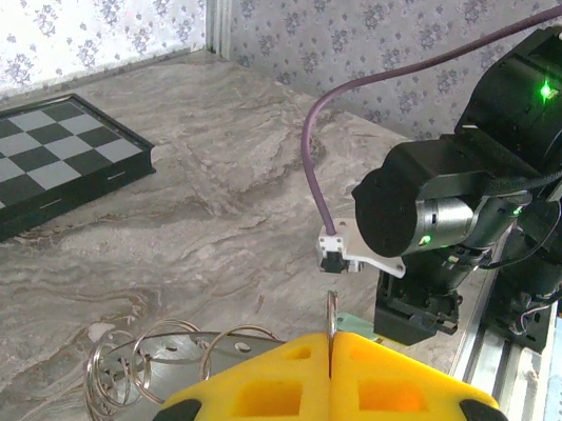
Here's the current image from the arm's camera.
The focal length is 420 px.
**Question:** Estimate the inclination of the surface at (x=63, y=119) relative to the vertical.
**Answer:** Approx. 89°.

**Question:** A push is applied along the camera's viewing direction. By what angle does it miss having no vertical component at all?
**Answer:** Approx. 40°.

